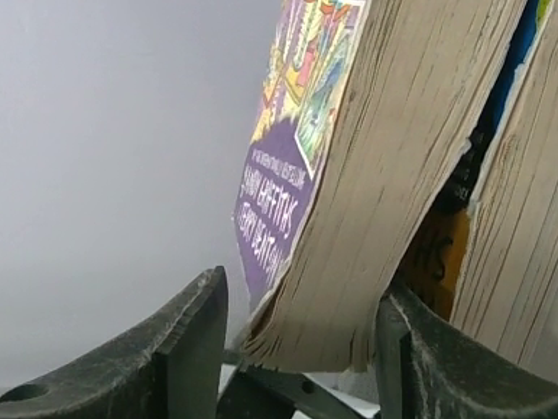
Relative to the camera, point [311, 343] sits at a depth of 0.13 m.
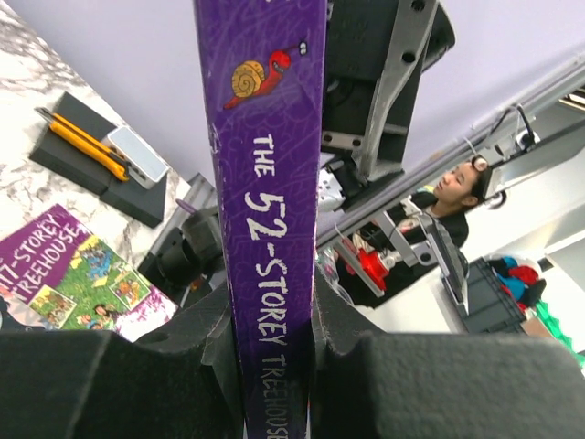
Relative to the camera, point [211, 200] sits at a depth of 0.81 m.
